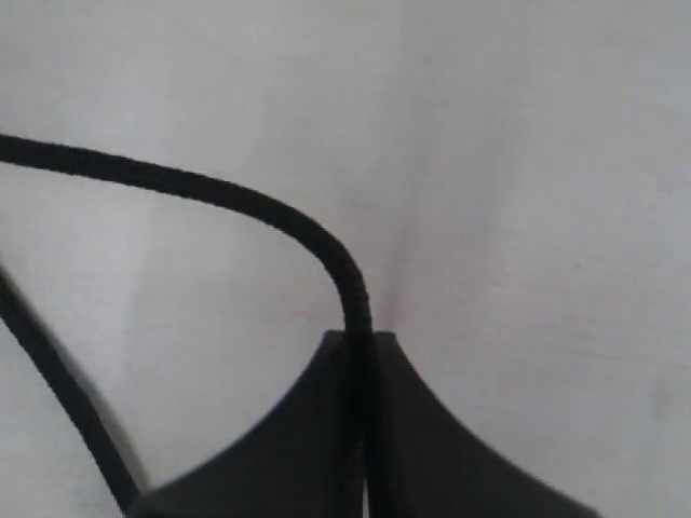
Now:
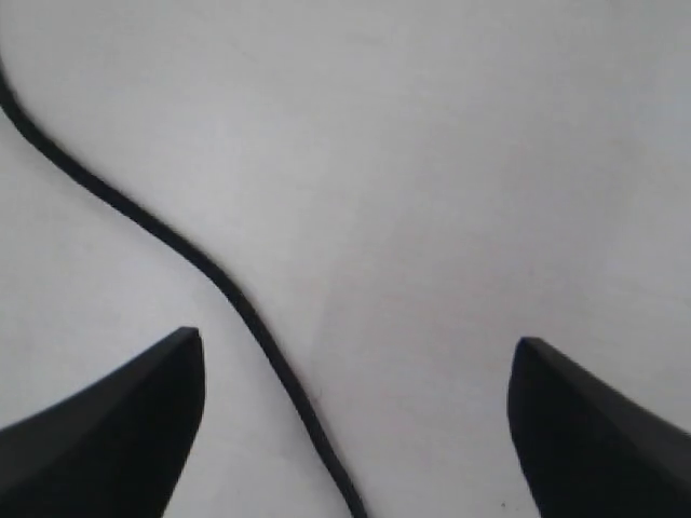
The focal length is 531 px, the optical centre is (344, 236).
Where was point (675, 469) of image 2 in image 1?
on the gripper
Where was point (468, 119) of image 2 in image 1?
[510, 93]
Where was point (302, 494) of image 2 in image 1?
out of view
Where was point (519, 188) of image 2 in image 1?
[573, 173]
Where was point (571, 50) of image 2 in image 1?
out of view
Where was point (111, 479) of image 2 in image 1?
on the gripper
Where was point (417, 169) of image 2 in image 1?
[453, 163]
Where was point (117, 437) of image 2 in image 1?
on the gripper
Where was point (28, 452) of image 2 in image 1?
on the gripper
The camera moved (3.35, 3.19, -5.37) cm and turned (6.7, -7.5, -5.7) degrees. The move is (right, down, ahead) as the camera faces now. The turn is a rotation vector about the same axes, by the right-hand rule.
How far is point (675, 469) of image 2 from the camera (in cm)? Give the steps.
Match in image 1: it moves with the camera, so can't triangulate
Estimated depth ≈ 6.8 cm
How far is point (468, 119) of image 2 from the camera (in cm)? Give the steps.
Match in image 1: (510, 93)
Lens distortion: small
Corrected for the turn = (510, 93) rotated by (-6.7, 7.5, 5.7) degrees = (596, 173)
Parallax in x = 596 − 468 = 128 px
Pixels from centre = 596 − 344 = 252 px
Depth = (focal length × move right − pixels from centre × move ahead) / parallax = (531 × 3.35 − 252 × (-5.37)) / 128 = (1778.85 − (-1353.24)) / 128 = 3132.09 / 128 = 24.5 cm
